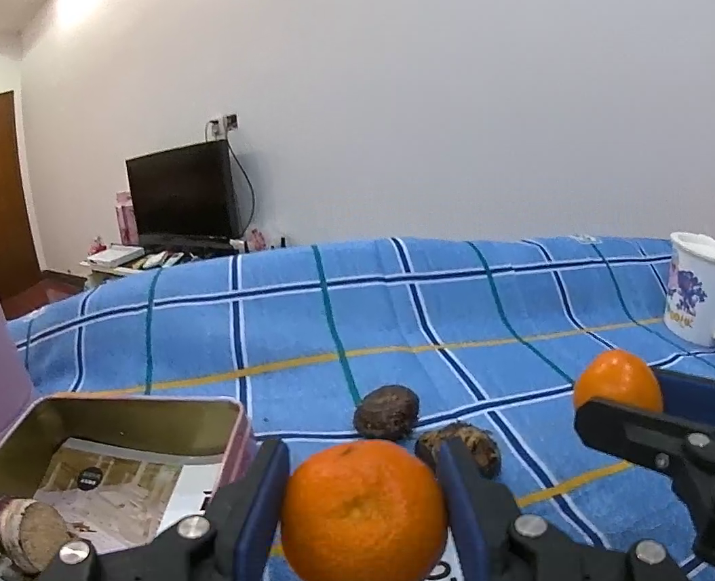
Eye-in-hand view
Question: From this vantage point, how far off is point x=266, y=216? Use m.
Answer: From the lens, point x=266, y=216 is about 1.774 meters away.

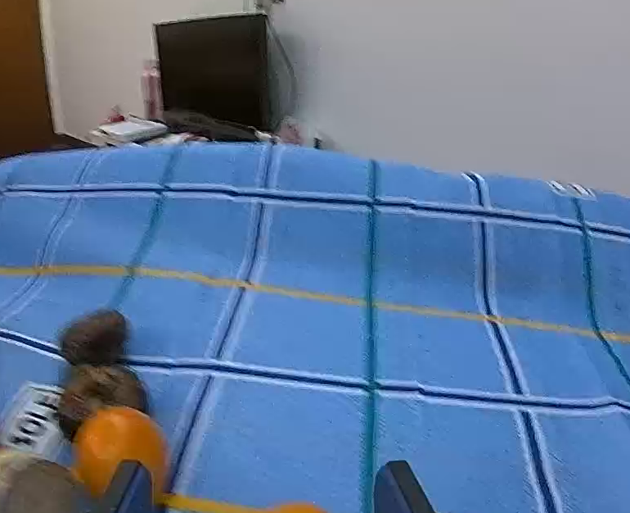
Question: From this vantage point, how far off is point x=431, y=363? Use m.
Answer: From the lens, point x=431, y=363 is about 0.250 meters away.

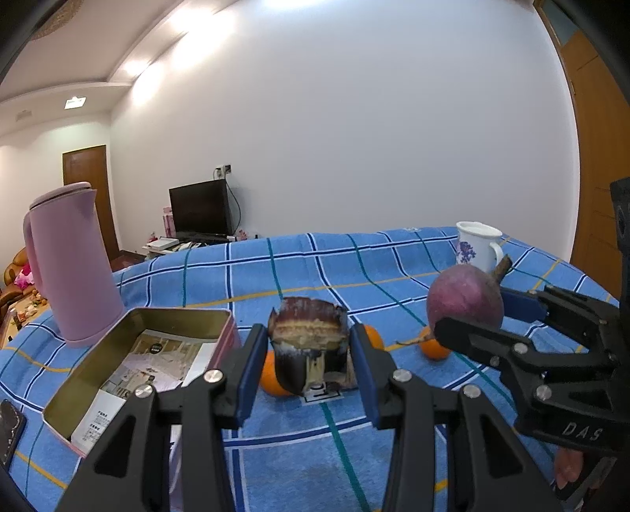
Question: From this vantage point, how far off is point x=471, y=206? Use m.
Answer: From the lens, point x=471, y=206 is about 1.090 meters away.

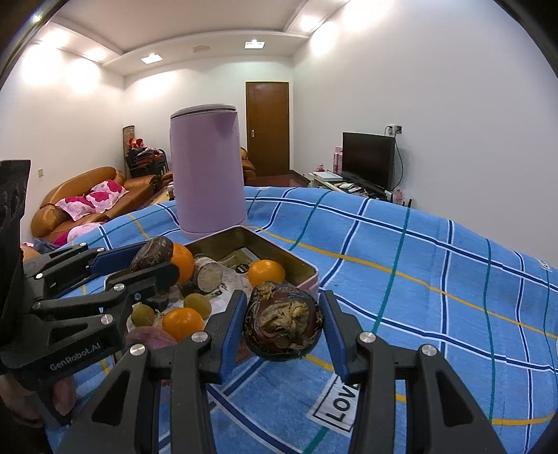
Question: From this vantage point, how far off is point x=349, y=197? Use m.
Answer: From the lens, point x=349, y=197 is about 0.364 meters away.

